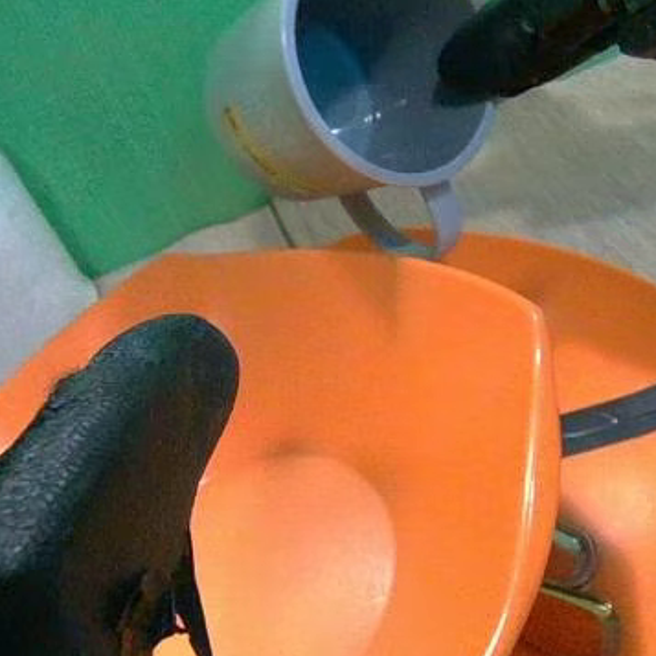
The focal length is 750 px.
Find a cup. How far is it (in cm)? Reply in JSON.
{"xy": [362, 133], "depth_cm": 28.3}
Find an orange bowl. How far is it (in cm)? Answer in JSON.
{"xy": [373, 515], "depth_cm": 22.9}
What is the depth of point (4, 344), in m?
0.32
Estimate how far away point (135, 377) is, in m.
0.08
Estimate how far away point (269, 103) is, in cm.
23.2
